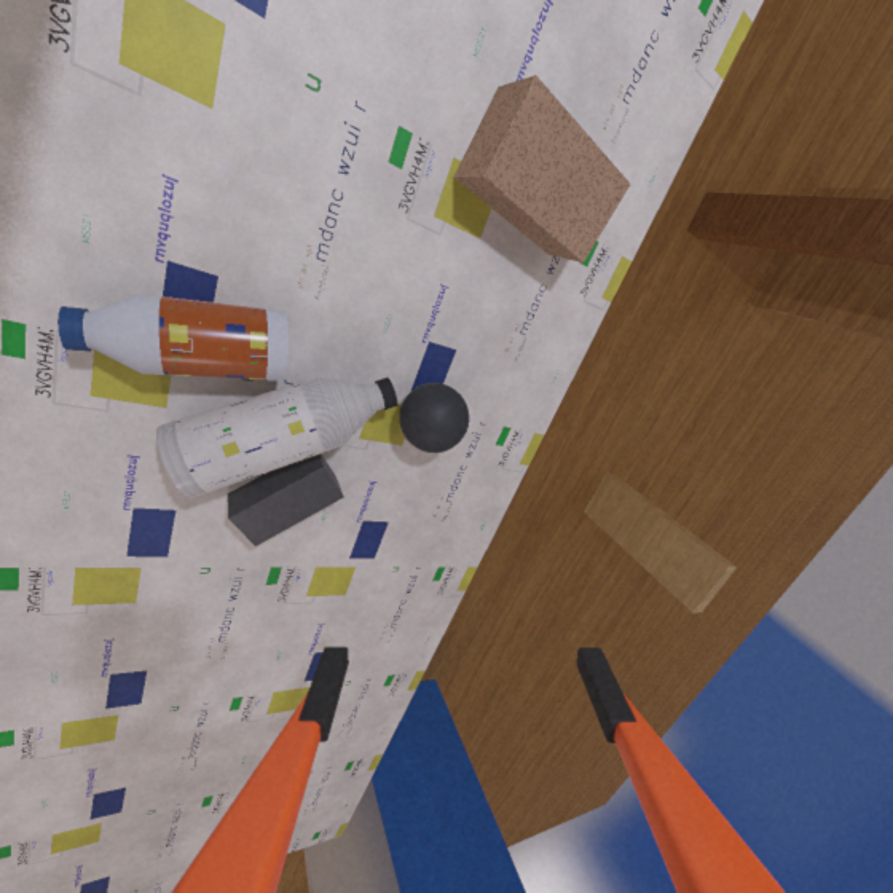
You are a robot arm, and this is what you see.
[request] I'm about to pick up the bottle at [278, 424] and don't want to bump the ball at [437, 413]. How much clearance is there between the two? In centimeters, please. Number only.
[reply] 1
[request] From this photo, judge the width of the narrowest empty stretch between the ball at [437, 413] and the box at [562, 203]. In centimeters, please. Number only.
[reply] 17
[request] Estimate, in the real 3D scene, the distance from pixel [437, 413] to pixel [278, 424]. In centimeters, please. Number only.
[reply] 15
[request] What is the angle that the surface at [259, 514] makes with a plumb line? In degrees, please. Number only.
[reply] 89
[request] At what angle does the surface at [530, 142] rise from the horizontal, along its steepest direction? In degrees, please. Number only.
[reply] 0
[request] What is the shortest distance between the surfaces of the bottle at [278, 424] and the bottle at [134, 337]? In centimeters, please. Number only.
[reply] 1
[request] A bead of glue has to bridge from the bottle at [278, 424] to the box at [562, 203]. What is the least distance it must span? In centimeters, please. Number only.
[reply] 18
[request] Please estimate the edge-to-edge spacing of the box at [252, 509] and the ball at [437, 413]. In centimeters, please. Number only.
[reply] 9
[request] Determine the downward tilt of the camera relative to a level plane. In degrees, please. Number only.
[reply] 51
